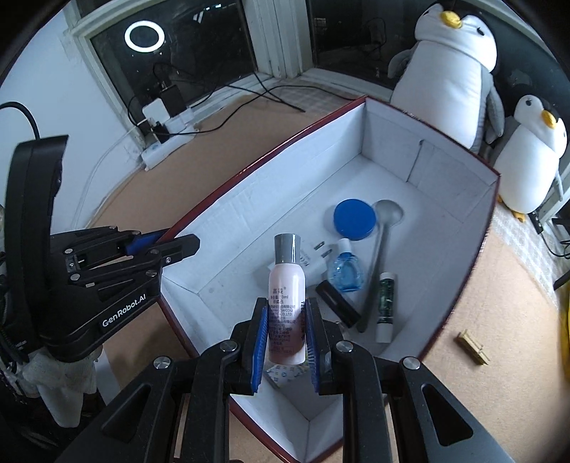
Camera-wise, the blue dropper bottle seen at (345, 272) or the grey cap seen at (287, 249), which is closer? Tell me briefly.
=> The grey cap.
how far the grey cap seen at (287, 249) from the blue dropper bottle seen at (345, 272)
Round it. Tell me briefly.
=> It's about 11 centimetres.
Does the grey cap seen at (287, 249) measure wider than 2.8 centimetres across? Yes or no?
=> no
